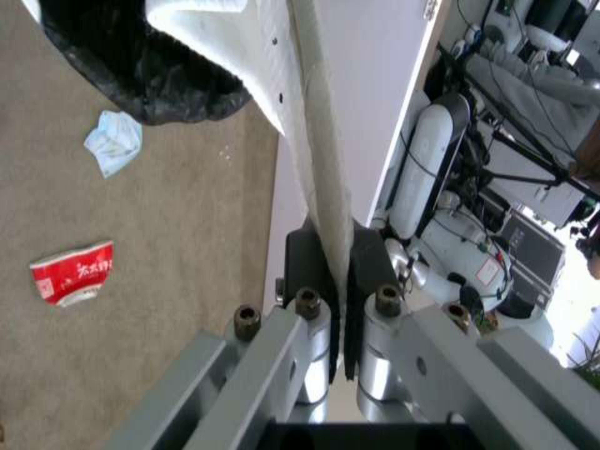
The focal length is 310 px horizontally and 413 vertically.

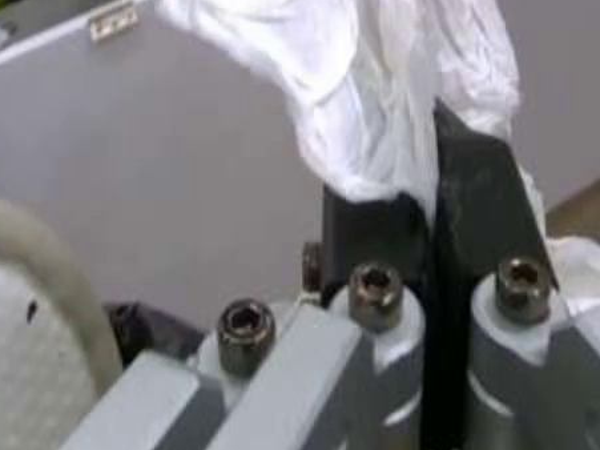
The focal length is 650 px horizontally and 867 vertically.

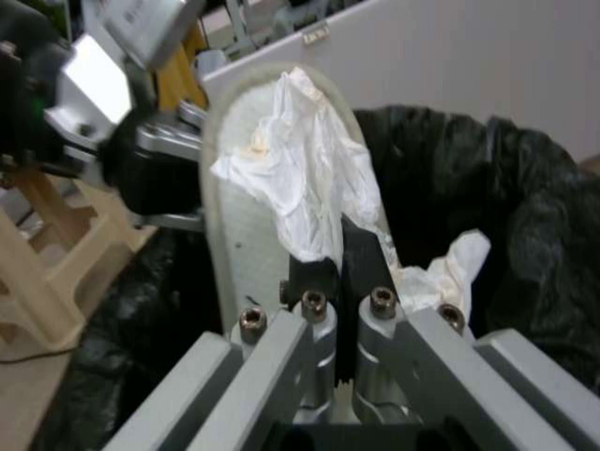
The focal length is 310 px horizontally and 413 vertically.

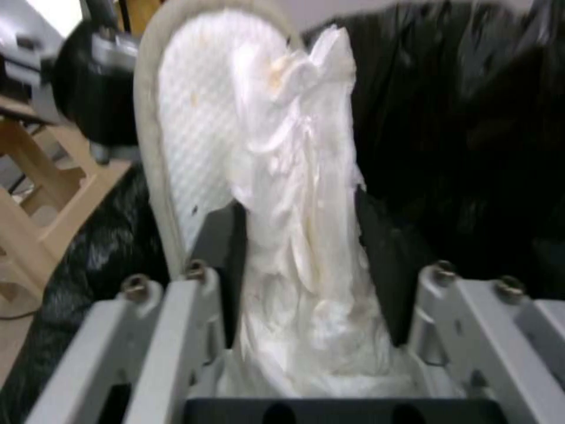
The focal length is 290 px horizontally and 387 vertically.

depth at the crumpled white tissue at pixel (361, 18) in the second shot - 0.11 metres
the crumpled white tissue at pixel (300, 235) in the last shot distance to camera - 0.11 metres
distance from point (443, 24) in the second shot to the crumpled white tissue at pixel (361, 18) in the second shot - 0.02 metres
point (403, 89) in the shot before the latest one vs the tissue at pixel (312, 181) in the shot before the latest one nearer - the tissue at pixel (312, 181) in the shot before the latest one
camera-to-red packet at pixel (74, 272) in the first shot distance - 0.74 metres
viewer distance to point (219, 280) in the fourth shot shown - 0.08 metres
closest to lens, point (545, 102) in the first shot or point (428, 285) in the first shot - point (428, 285) in the first shot
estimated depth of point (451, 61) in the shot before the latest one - 0.58 metres
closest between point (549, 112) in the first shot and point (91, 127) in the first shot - point (91, 127) in the first shot
